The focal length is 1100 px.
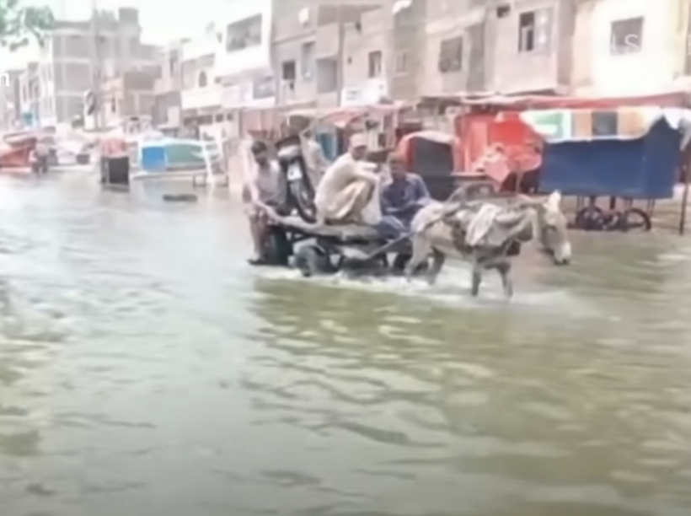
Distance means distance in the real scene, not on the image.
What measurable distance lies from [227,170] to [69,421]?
6.18m

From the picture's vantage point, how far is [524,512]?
251 cm

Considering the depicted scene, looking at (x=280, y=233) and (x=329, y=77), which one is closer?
(x=280, y=233)

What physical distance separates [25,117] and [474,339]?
4374mm

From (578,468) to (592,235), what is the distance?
510 centimetres

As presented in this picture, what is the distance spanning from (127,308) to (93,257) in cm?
170

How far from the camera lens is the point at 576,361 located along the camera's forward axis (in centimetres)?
394

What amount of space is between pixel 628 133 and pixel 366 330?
3.96 meters

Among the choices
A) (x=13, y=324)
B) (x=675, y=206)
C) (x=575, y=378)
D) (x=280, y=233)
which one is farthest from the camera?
(x=675, y=206)

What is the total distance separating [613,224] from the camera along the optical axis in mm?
7941

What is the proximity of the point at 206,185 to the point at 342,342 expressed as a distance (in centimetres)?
623

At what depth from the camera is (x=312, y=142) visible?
6770mm

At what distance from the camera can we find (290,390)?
138 inches

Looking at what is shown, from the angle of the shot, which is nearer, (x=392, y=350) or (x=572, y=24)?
(x=392, y=350)

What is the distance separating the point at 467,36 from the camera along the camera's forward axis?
841cm

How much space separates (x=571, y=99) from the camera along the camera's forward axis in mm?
8641

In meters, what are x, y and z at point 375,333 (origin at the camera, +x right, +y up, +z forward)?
(0.12, -0.30, 4.38)

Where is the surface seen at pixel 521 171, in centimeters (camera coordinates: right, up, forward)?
(130, 64, 812)

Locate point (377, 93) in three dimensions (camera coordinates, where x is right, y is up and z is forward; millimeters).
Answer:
(229, 1192, 7930)

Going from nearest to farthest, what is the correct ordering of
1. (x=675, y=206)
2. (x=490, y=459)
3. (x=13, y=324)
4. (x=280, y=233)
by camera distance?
(x=490, y=459)
(x=13, y=324)
(x=280, y=233)
(x=675, y=206)

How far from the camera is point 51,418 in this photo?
10.5 feet

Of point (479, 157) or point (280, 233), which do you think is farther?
point (479, 157)

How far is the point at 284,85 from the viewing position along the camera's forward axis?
805 centimetres
